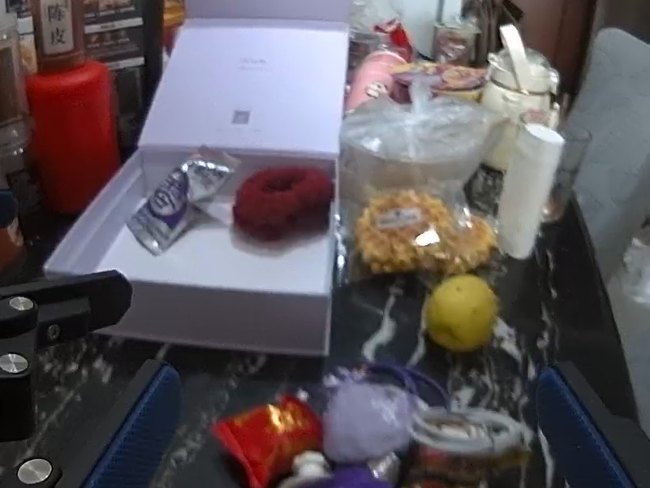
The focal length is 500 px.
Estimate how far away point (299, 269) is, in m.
0.442
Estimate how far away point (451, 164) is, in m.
0.476
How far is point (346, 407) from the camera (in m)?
0.279
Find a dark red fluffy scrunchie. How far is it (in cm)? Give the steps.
Position in the image: (277, 203)
Edges: (234, 204), (330, 204)
Size in the image = 330 - 234 = 96 px
Real size ~ 9.1 cm
Depth = focal length * real size / size in the image = 500 * 9.1 / 96 = 47.4 cm
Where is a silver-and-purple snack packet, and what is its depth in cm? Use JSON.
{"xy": [191, 185], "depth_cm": 46.8}
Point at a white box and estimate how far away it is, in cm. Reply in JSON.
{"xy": [255, 71], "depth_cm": 56.4}
